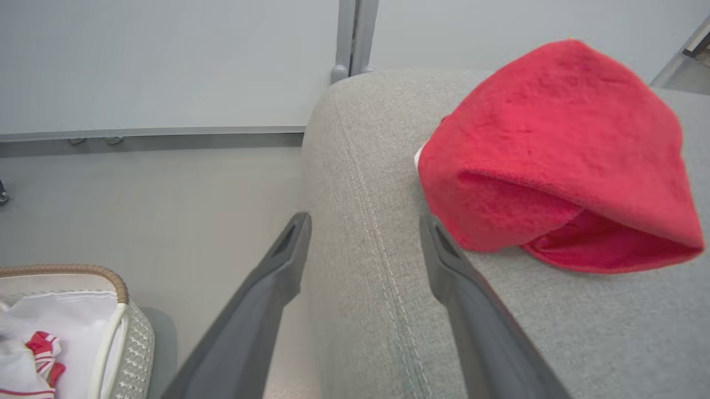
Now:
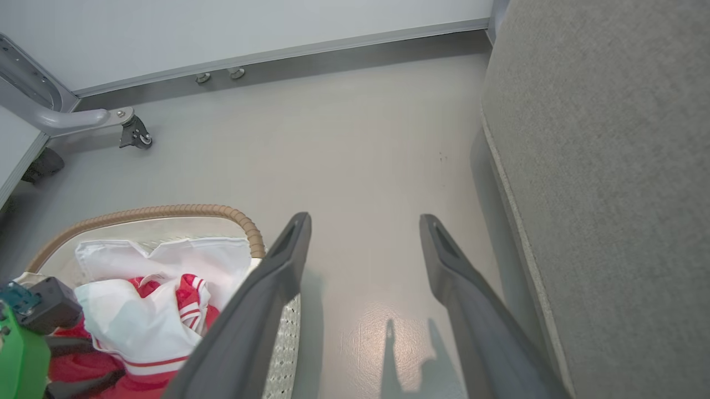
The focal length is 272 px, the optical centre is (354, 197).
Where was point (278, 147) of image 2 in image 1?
[149, 210]
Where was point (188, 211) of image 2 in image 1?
[55, 268]
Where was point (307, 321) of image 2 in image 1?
[161, 360]
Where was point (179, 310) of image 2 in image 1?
[35, 355]
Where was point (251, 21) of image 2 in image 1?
[133, 105]
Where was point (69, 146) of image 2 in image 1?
out of view
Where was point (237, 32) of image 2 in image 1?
[119, 111]
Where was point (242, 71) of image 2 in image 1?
[120, 138]
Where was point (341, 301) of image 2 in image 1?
[194, 340]
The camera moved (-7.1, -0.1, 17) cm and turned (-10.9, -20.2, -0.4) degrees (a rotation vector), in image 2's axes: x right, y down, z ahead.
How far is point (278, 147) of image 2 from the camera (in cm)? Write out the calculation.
In image 1: (149, 210)
Lens distortion: small
With the camera's turn undone = (149, 210) rotated by (10.9, 20.2, 0.4) degrees = (271, 159)
Parallax in y = 159 - 147 = 12 px
Pixels from centre = 159 - 197 = -38 px
Depth = (focal length * move down - pixels from centre * move ahead) / parallax = (272 * (-0.1) - (-38) * 17) / 12 = (-27.2 - (-646)) / 12 = 618.8 / 12 = 51.6 cm
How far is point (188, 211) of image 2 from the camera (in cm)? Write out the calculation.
In image 1: (55, 268)
Lens distortion: too large to triangulate
Estimated depth ≈ 27.8 cm
